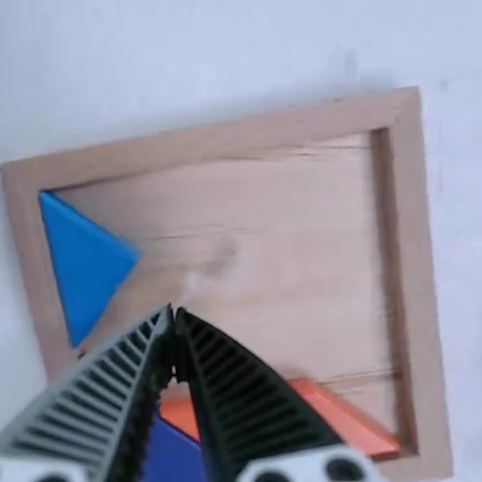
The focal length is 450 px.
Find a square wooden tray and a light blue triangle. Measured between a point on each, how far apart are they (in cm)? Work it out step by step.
Square wooden tray: at (280, 223), depth ≈ 13.9 cm
Light blue triangle: at (92, 260), depth ≈ 13.9 cm
Difference across the image ≈ 5.9 cm
Depth difference = 13.9 − 13.9 = 0.0 cm
Total distance = √(difference across the image² + depth difference²) = √(5.9² + 0.0²) = 5.9 cm
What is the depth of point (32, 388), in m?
0.149
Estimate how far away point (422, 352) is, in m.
0.143
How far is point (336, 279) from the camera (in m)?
0.142
